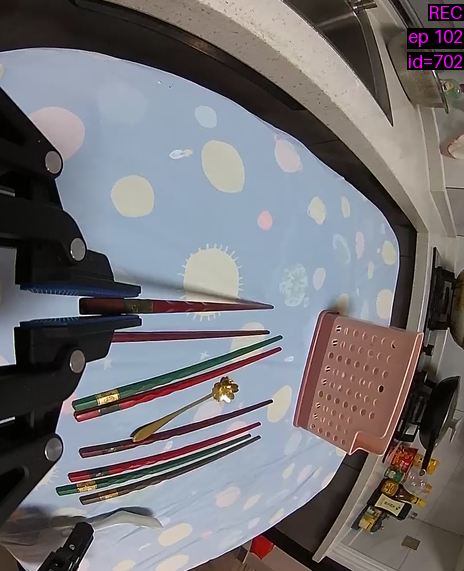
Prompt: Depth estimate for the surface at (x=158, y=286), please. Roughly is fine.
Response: 0.22 meters, roughly.

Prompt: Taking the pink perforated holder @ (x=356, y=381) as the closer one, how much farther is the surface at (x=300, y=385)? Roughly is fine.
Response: The surface at (x=300, y=385) is 0.06 meters farther back.

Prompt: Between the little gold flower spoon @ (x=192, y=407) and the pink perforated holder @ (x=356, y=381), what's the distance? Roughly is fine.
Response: Straight line: 0.21 meters.

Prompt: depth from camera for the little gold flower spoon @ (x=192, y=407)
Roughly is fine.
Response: About 0.26 meters.

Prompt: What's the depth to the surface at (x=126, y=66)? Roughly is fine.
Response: 0.17 meters or so.

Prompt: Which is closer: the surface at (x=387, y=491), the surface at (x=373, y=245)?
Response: The surface at (x=373, y=245), I think.

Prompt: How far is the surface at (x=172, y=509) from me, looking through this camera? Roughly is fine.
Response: About 0.26 meters from the camera.

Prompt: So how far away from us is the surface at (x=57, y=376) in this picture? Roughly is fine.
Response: Maybe 0.06 meters.

